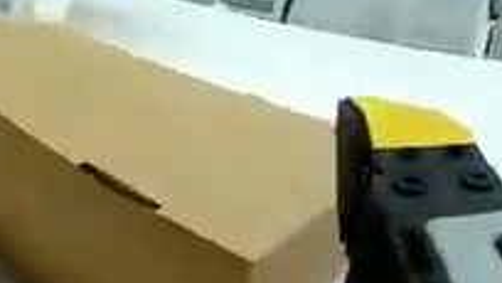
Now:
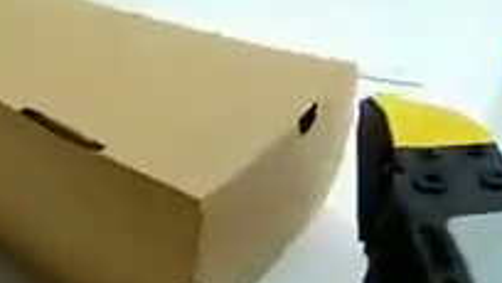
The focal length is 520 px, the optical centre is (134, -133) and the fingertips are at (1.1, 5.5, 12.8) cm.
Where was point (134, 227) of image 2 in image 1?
[174, 281]
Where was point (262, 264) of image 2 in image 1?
out of view
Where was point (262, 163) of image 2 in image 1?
[307, 231]
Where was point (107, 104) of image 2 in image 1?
[153, 160]
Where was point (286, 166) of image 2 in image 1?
[327, 233]
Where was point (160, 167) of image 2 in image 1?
[204, 224]
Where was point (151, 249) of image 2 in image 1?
out of view
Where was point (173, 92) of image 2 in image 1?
[221, 153]
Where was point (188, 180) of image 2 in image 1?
[229, 239]
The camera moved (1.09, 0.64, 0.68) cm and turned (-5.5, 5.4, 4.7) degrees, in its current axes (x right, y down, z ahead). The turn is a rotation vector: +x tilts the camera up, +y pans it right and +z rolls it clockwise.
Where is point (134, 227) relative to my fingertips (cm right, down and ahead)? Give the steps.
In image 1: (174, 281)
Lens distortion: too large to triangulate
Depth by eye ≈ 14.2 cm
Right of the camera ≈ 0.0 cm
Down from the camera ≈ 11.9 cm
From the fingertips = (right, down, depth) - fingertips = (0.0, 11.9, 14.2) - (1.1, 5.5, 12.8) = (-1.1, 6.4, 1.4) cm
Between the fingers? no
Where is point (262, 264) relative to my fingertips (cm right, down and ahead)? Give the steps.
In image 1: out of view, so can't triangulate
Depth by eye ≈ 17.7 cm
Right of the camera ≈ 5.7 cm
Down from the camera ≈ 17.8 cm
From the fingertips = (right, down, depth) - fingertips = (5.7, 17.8, 17.7) - (1.1, 5.5, 12.8) = (4.6, 12.3, 4.9) cm
Between the fingers? no
